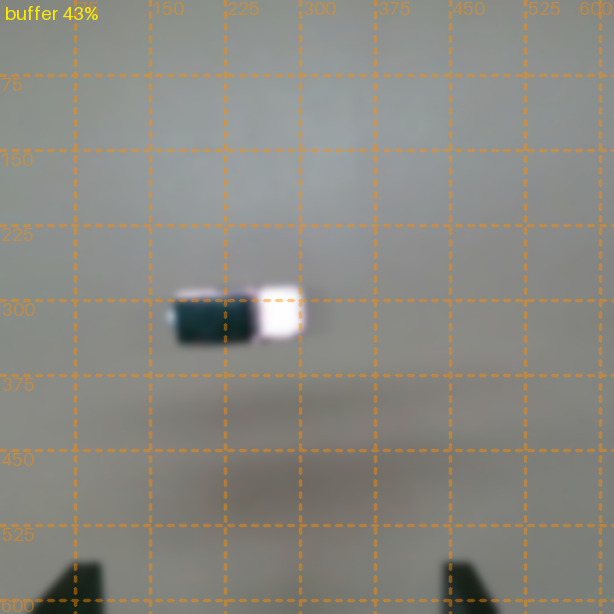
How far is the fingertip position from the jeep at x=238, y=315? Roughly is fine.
40 centimeters.
